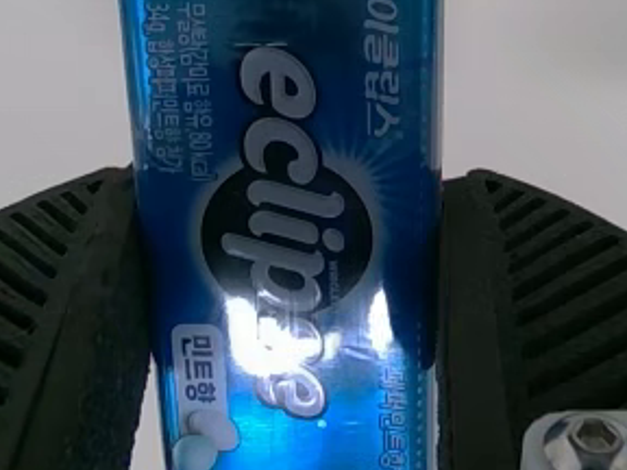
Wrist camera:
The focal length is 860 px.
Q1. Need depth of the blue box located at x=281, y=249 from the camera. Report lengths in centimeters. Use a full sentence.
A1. From the viewpoint of this photo, the blue box located at x=281, y=249 is 10.6 centimeters away.

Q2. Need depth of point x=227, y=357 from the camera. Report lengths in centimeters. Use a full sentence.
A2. From the viewpoint of this photo, point x=227, y=357 is 11.1 centimeters away.

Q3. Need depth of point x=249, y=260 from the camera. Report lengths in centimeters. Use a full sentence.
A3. From the viewpoint of this photo, point x=249, y=260 is 10.6 centimeters away.

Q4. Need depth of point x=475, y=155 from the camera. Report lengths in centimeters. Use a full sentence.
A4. From the viewpoint of this photo, point x=475, y=155 is 19.8 centimeters away.

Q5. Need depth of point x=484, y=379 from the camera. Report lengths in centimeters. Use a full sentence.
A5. From the viewpoint of this photo, point x=484, y=379 is 7.9 centimeters away.

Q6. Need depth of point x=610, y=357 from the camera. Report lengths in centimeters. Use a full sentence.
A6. From the viewpoint of this photo, point x=610, y=357 is 8.1 centimeters away.

